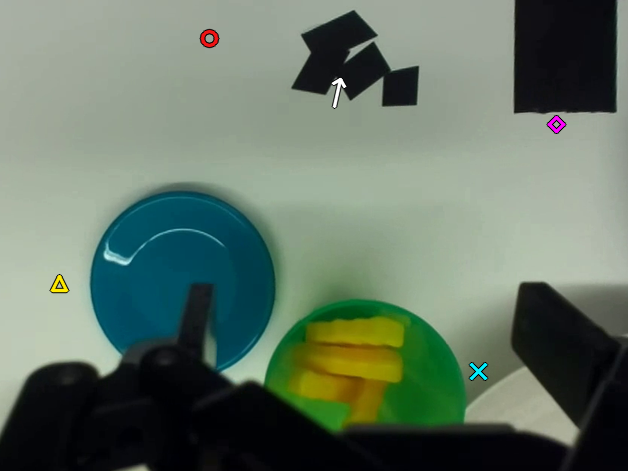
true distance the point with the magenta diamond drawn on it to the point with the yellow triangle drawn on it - 273 millimetres.
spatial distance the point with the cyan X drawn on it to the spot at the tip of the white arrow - 168 millimetres.
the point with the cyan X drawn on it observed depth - 297 millimetres.
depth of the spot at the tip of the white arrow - 290 millimetres.
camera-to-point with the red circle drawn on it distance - 287 millimetres.
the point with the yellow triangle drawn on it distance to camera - 290 millimetres.
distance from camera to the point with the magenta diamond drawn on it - 294 millimetres.
